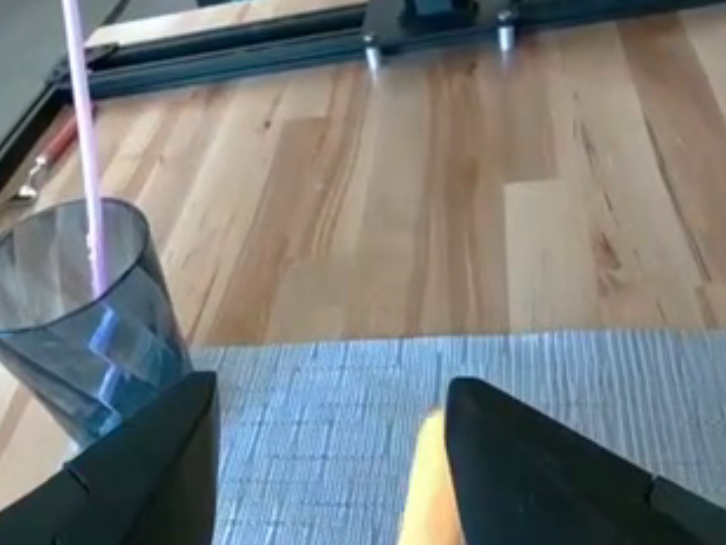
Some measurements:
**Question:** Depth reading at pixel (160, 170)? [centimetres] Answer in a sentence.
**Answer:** Pixel (160, 170) has a depth from the camera of 64.4 centimeters.

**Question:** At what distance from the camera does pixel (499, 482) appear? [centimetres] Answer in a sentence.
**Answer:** In camera coordinates, pixel (499, 482) has a depth of 8.9 centimeters.

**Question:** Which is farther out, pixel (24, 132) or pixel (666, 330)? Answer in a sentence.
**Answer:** Looking at pixel (24, 132) and pixel (666, 330), the one further back is pixel (24, 132).

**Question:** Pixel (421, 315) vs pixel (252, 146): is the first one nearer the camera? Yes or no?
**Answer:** yes

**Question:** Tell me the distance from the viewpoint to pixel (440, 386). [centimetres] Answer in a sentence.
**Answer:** The distance between the camera and pixel (440, 386) comes out to 40.4 centimeters.

